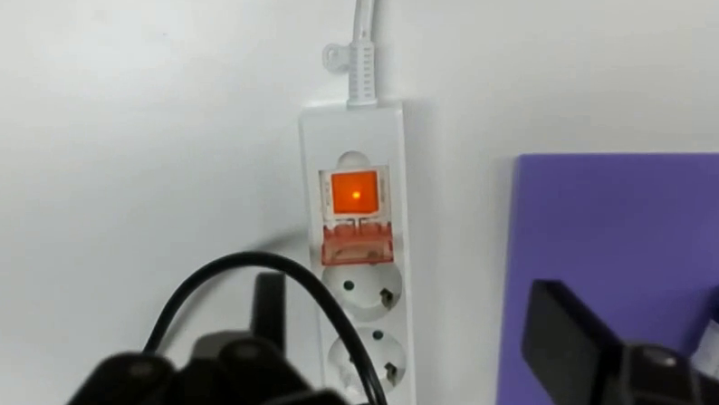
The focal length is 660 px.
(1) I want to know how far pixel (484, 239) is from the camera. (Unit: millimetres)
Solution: roughly 361 mm
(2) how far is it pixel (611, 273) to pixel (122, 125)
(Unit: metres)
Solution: roughly 0.270 m
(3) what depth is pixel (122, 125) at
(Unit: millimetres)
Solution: roughly 345 mm
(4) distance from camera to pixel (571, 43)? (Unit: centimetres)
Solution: roughly 33.8 cm
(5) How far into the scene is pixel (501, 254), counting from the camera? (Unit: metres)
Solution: roughly 0.363 m
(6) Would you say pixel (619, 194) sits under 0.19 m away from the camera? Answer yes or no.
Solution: no
